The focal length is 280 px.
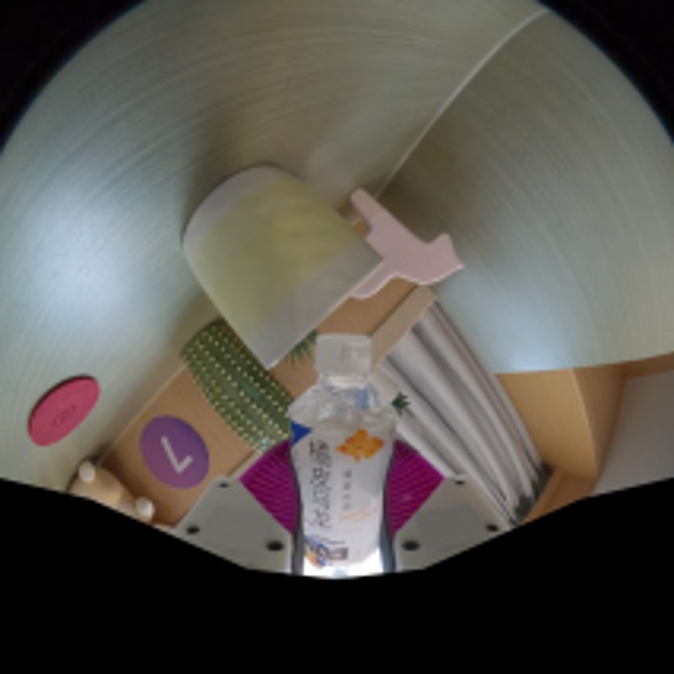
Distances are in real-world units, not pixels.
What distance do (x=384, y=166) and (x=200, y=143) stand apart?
0.269 meters

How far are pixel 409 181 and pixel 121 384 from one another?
42.2cm

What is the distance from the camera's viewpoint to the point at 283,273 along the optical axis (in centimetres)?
11.2

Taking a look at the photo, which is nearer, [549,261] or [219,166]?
[219,166]

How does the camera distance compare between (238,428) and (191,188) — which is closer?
(191,188)

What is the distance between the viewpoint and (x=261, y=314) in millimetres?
118

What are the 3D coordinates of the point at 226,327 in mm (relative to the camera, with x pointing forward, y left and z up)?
(319, 135, 11)

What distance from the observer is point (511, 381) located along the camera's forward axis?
0.876 metres

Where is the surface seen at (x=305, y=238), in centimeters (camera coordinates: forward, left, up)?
(11.4, 1.4, 4.2)

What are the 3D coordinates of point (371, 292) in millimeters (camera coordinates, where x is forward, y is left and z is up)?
(324, -41, 52)

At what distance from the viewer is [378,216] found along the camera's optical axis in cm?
30.5

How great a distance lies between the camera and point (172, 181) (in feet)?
0.273

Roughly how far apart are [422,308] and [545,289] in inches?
8.95

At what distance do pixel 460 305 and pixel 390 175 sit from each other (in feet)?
0.810

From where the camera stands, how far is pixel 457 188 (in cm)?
28.6

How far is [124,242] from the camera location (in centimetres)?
8.6

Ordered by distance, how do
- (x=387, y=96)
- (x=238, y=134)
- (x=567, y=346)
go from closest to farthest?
(x=238, y=134)
(x=387, y=96)
(x=567, y=346)

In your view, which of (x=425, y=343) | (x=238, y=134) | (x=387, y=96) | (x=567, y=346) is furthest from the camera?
(x=425, y=343)

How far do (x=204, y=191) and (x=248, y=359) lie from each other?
0.744ft

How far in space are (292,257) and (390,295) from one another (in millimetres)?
364

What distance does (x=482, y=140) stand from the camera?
0.208 metres

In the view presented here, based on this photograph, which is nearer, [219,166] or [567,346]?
[219,166]

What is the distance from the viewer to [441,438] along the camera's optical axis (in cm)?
76.3
